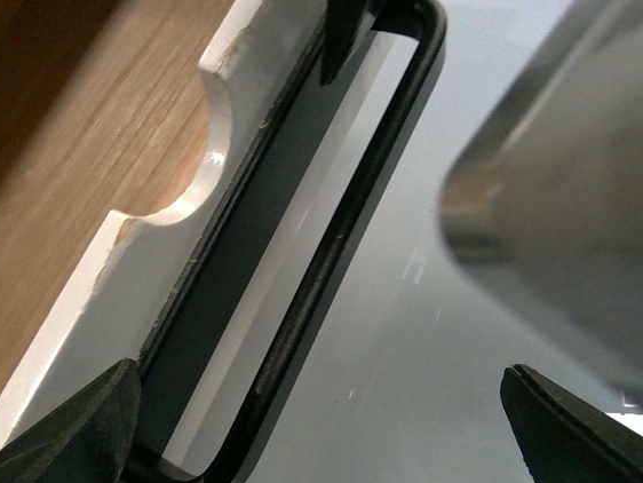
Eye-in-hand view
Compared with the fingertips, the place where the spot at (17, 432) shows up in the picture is lower.
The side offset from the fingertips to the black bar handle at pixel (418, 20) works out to 3.5 cm right.
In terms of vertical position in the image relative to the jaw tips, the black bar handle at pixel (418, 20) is further up.
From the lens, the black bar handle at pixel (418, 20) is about 13.9 cm away.
